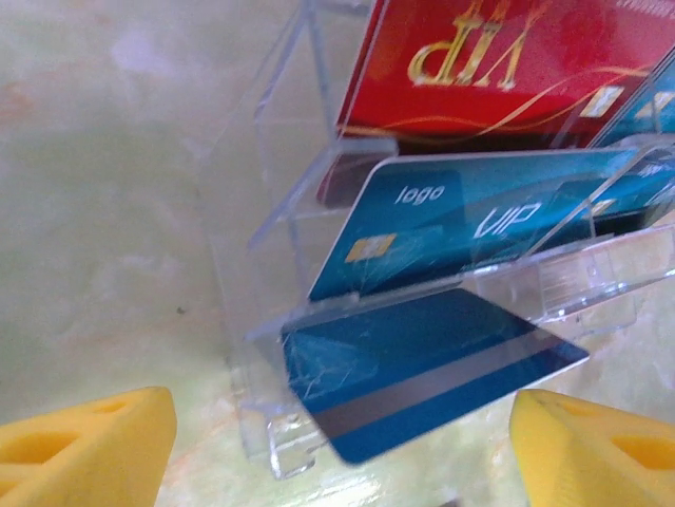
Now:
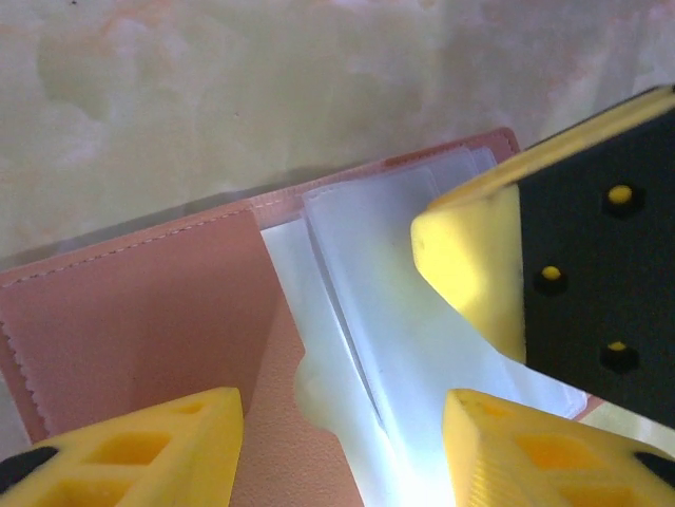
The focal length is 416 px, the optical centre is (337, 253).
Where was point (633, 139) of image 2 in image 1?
moved
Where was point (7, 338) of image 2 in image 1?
out of view
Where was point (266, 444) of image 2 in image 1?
out of view
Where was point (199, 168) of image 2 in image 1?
out of view
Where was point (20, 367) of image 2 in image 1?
out of view
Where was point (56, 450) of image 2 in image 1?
on the gripper
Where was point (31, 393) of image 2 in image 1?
out of view
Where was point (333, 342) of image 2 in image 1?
out of view
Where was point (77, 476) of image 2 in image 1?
out of view
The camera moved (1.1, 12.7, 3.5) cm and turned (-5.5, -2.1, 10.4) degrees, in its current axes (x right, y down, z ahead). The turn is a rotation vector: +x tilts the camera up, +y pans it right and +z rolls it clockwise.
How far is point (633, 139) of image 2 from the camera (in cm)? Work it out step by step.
Same point in image 1: it moved, so can't triangulate
Estimated depth ≈ 5.9 cm
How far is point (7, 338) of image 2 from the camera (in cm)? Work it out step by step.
Same point in image 1: out of view, so can't triangulate
Estimated depth ≈ 8.6 cm
